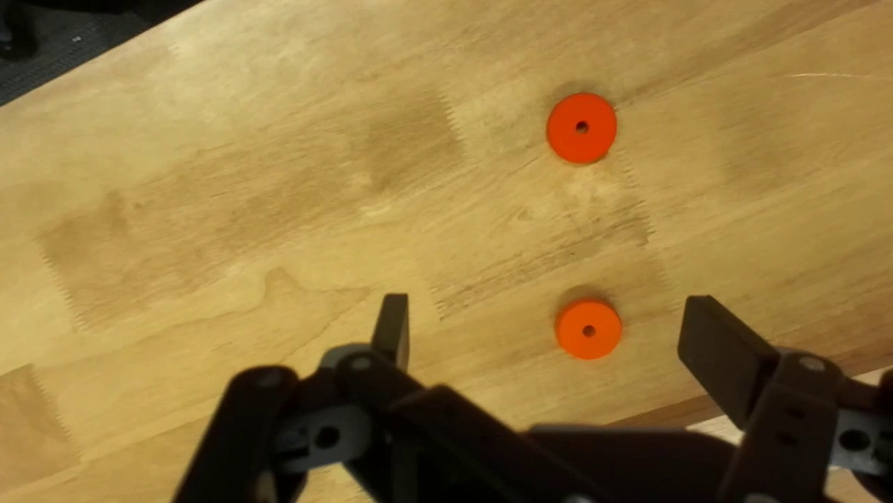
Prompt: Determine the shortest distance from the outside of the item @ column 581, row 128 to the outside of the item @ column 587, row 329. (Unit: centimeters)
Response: About 8 centimeters.

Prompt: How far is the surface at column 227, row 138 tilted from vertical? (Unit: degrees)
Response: About 90°.

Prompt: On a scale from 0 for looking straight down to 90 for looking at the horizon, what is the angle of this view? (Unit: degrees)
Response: About 12°.

